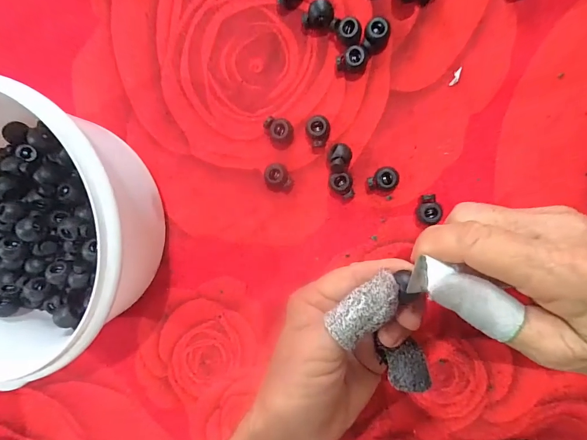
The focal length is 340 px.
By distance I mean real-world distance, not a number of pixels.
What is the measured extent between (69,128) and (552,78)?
263mm

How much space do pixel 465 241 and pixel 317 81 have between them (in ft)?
0.451

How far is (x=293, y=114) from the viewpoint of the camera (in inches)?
8.76

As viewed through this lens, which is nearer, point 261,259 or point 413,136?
point 413,136

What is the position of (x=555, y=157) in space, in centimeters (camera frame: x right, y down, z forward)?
(15.4, -3.7, 19.2)

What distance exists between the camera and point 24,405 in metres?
0.281

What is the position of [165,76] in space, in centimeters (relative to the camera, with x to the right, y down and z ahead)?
(-8.7, -9.7, 23.5)

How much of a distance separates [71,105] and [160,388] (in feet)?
0.714

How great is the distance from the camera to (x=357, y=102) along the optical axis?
0.217 m

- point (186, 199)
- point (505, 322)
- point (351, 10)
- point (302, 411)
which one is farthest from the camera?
point (186, 199)

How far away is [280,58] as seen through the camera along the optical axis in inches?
8.72

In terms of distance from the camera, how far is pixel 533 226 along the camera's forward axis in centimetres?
14.8

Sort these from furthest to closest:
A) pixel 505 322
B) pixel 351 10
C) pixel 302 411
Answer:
pixel 351 10, pixel 302 411, pixel 505 322

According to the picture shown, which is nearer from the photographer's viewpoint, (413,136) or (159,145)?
(413,136)

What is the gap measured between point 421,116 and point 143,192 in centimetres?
18.1

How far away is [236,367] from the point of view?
0.247 metres

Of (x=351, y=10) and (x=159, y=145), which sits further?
(x=159, y=145)

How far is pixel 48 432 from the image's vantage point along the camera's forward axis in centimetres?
27.6

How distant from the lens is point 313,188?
0.743 ft

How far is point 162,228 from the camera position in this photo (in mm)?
235

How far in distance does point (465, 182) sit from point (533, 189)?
0.038 metres

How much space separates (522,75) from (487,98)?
0.85 inches

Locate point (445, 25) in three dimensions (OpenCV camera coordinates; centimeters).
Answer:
(9.2, -11.7, 20.0)
